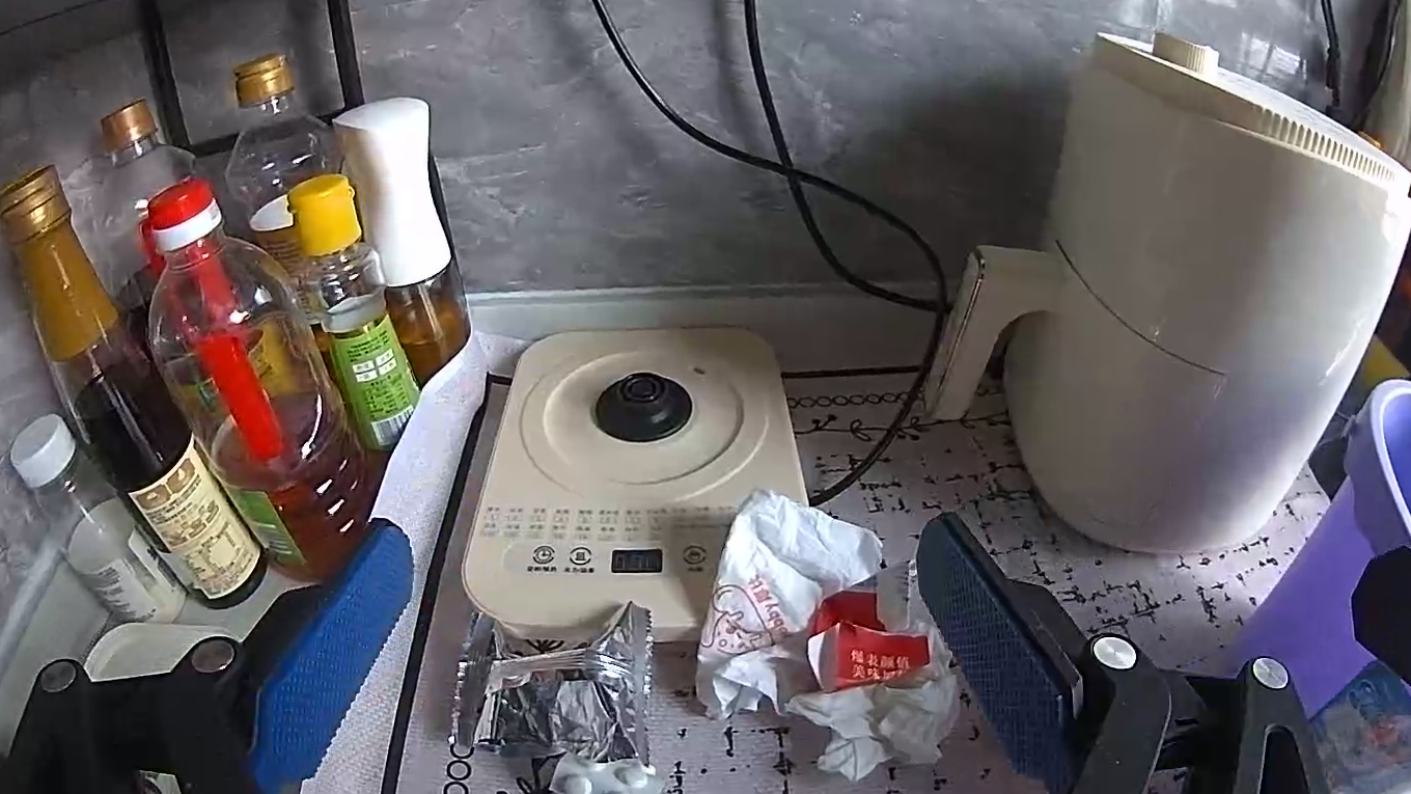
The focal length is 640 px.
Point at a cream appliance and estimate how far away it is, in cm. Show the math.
Pixel: (630, 440)
Opposite edges: (485, 480), (803, 486)
Span in the image = √((803 − 485)² + (486 − 480)²) = 318 px
Actual span ≈ 16.9 cm
Depth = focal length × actual span / span in the image = 640 × 16.9 / 318 = 34.0 cm
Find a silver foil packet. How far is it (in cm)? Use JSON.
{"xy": [526, 697], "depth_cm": 22.0}
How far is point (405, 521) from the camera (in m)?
0.318
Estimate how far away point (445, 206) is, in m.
0.405
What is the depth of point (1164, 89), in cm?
19.6
